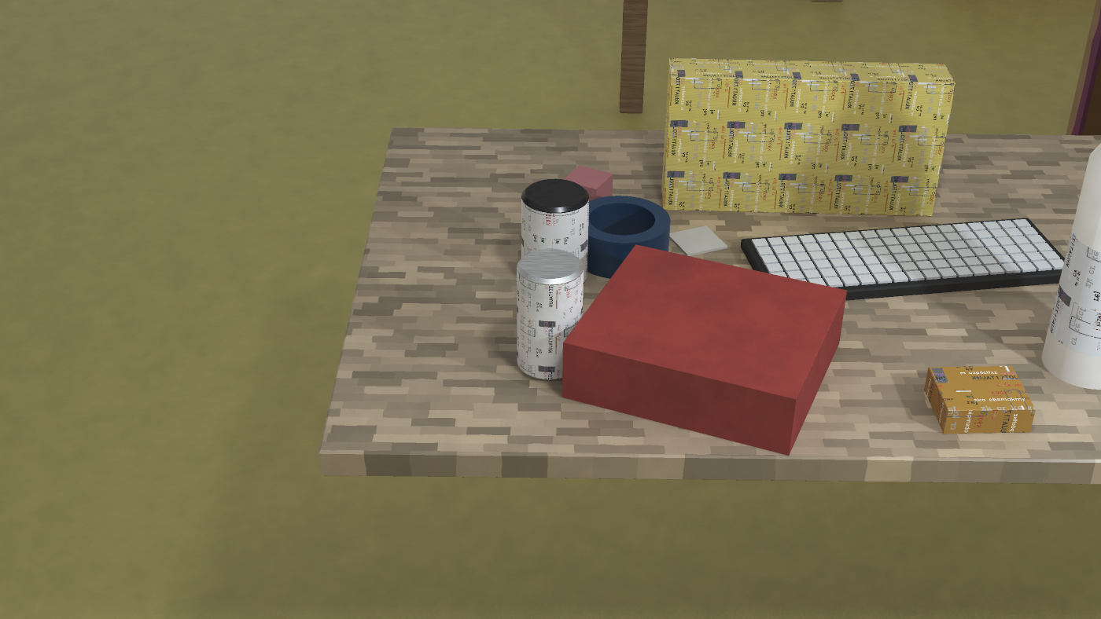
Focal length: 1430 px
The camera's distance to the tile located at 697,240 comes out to 1.7 m.
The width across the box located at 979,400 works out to 0.1 m.
